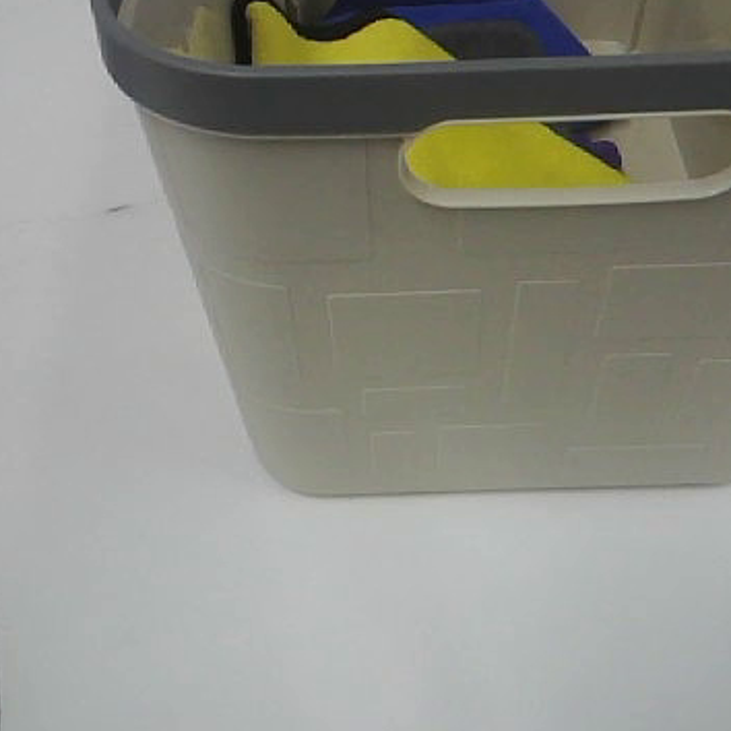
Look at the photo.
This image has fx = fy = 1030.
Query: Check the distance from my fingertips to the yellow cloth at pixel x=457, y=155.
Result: about 14.4 inches
